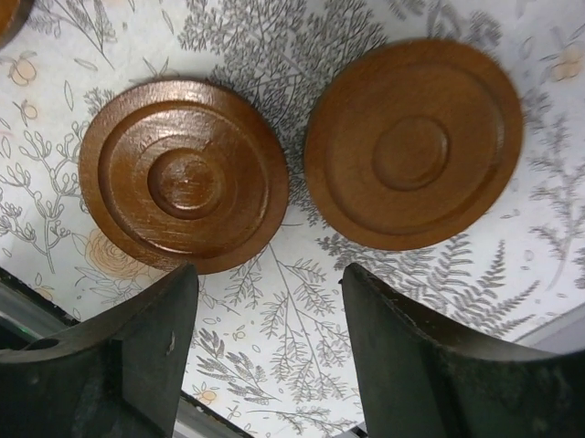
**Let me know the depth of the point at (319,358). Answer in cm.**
28.0 cm

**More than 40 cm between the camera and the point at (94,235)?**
no

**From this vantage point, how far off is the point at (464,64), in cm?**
18.7 cm

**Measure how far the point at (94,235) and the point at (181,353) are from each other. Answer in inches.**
5.5 in

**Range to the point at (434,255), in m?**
0.244 m

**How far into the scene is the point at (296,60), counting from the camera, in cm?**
18.9 cm

